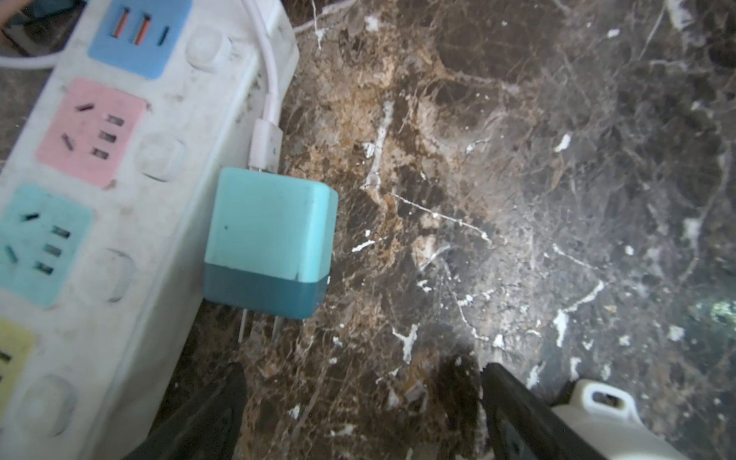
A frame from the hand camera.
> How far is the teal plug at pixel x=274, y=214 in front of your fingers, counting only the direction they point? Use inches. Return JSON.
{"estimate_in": 0.7}
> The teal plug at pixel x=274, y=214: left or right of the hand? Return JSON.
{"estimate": "left"}
